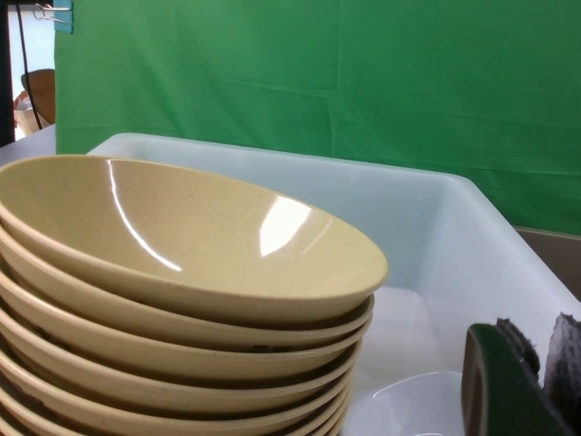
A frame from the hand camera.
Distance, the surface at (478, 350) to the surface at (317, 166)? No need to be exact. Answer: 53cm
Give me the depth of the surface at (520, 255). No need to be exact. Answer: 45cm
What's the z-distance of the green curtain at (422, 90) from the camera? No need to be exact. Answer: 63cm
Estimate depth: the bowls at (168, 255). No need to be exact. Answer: 40cm
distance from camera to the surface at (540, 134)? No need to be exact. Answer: 63cm
